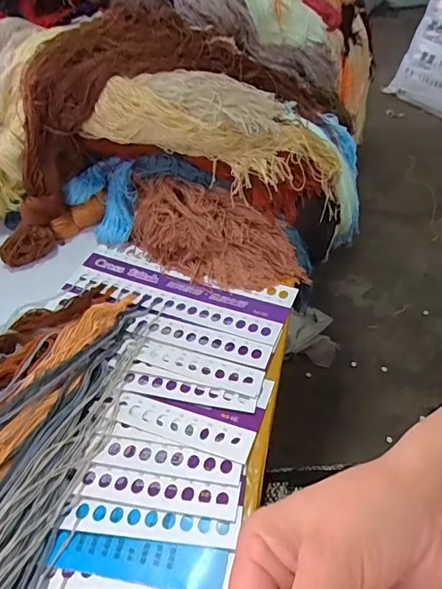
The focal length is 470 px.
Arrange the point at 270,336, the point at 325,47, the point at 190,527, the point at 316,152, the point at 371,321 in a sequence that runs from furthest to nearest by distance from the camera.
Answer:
1. the point at 371,321
2. the point at 325,47
3. the point at 316,152
4. the point at 270,336
5. the point at 190,527

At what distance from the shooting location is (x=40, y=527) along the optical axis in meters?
0.34

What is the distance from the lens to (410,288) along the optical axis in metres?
1.25

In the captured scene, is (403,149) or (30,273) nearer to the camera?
(30,273)

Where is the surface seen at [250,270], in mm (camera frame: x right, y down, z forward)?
(32, -26, 501)

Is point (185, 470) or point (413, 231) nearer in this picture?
point (185, 470)

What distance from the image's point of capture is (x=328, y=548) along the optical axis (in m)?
0.17

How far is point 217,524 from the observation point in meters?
0.34

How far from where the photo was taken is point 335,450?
967 mm

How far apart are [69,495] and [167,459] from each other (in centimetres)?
7.8

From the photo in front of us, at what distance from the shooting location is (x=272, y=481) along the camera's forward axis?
0.41 meters

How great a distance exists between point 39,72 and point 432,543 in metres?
0.50

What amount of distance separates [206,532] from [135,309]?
0.22 m

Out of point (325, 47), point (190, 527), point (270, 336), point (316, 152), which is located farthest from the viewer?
point (325, 47)

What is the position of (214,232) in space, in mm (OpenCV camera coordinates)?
(-7, -66, 495)

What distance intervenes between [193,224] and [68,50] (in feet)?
0.69

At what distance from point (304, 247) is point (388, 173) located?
1032mm

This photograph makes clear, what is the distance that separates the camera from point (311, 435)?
98.5cm

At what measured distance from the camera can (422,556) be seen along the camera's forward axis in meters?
0.18

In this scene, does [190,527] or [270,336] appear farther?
[270,336]

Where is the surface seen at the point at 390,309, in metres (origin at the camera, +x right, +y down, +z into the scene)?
(0.436, 0.038, 1.198)

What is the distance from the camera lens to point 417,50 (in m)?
1.40

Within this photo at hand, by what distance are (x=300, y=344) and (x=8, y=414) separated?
0.80m
